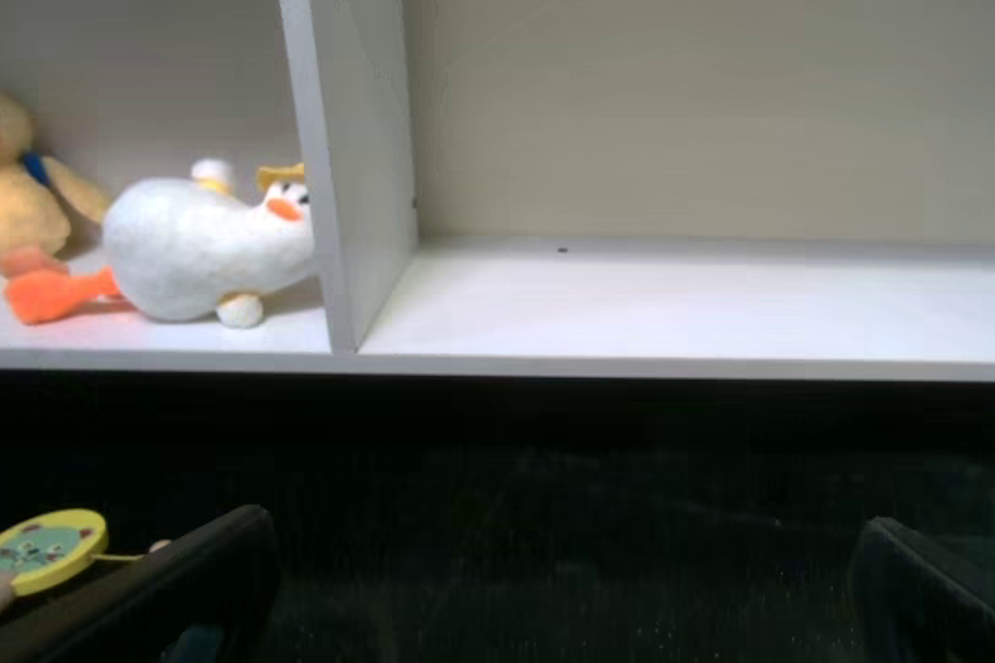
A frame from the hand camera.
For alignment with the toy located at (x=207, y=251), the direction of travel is left.
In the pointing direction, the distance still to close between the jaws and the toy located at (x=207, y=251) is 228 mm.
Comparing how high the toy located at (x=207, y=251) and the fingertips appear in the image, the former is higher.
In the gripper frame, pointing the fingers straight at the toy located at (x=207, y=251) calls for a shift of 197 mm left and 38 mm down.
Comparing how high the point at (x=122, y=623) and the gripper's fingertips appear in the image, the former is lower.
